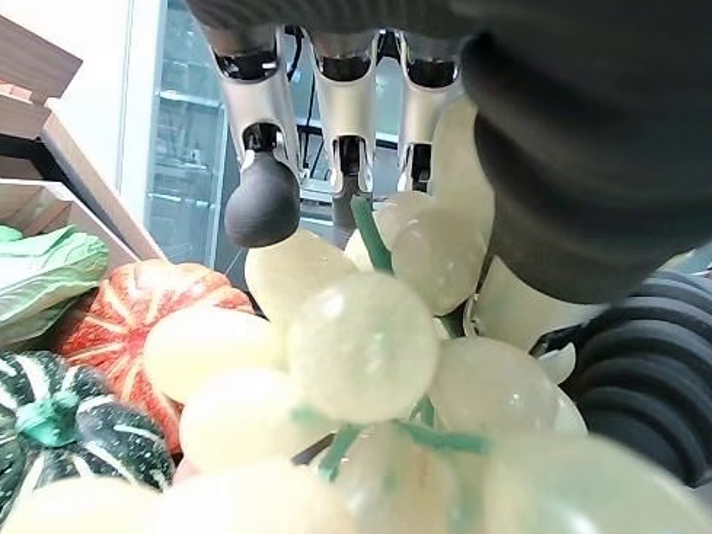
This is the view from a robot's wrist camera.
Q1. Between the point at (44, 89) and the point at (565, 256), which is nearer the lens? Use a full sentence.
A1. Of the point at (44, 89) and the point at (565, 256), the one nearer the lens is the point at (565, 256).

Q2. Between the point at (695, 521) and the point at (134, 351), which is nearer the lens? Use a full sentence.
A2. Of the point at (695, 521) and the point at (134, 351), the one nearer the lens is the point at (695, 521).

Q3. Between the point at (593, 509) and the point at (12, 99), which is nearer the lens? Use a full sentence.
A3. Of the point at (593, 509) and the point at (12, 99), the one nearer the lens is the point at (593, 509).

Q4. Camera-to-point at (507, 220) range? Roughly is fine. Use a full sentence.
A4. In this image, the depth of the point at (507, 220) is roughly 74 mm.

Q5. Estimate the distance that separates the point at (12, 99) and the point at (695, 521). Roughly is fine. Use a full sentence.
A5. A straight line from the point at (12, 99) to the point at (695, 521) would be 613 mm long.

